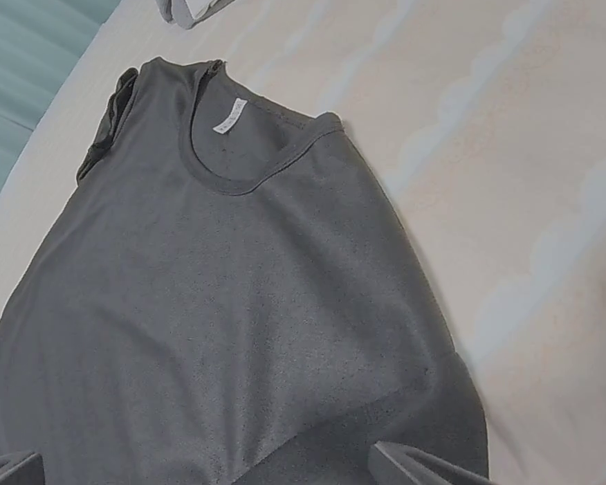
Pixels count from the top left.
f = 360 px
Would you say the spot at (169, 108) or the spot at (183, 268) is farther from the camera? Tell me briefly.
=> The spot at (169, 108) is further away.
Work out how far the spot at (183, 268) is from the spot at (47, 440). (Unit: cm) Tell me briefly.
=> Straight line: 22.1 cm.
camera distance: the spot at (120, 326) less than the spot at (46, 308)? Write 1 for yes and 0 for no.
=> 1
